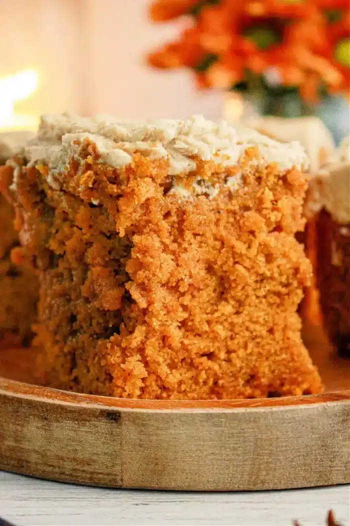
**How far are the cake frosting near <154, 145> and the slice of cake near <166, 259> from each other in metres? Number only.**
0.026

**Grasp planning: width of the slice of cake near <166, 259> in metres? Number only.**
0.077

